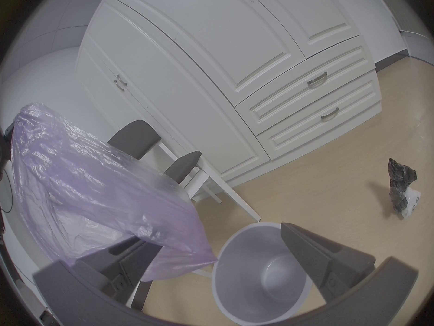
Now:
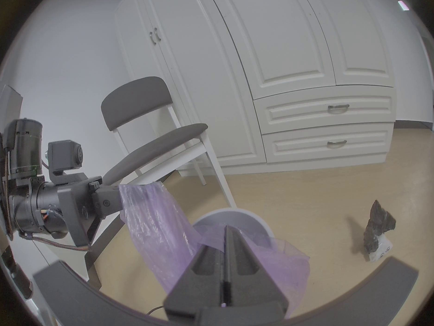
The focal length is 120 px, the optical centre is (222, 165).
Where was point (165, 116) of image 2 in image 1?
[159, 152]
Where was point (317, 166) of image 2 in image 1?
[320, 144]
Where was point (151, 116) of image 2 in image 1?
[147, 157]
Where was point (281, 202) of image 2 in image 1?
[299, 194]
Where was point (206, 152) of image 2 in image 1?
[209, 177]
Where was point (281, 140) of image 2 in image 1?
[276, 134]
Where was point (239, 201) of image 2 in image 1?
[258, 208]
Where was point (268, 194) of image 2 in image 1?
[283, 190]
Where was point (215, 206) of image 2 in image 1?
[238, 220]
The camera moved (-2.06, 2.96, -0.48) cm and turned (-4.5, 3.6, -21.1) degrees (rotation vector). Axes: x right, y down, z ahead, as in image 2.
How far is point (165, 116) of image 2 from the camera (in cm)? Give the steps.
Match in image 1: (159, 152)
Lens distortion: too large to triangulate
Depth ≈ 75.8 cm
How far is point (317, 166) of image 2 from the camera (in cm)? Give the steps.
Match in image 1: (320, 144)
Lens distortion: too large to triangulate
Depth ≈ 58.7 cm
